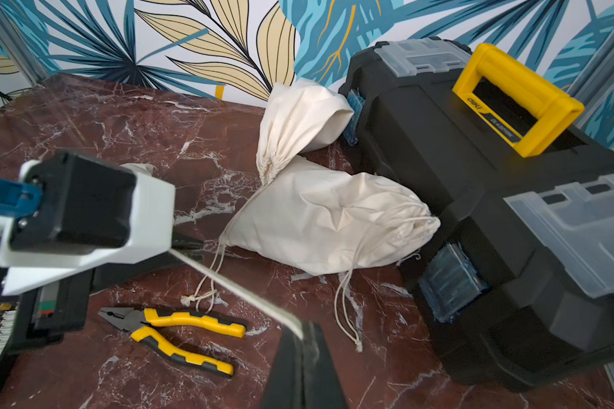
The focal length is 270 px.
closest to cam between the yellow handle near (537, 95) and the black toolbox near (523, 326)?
the black toolbox
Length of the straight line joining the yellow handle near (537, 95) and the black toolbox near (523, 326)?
19.2 cm
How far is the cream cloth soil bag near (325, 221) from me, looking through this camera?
33.4 cm
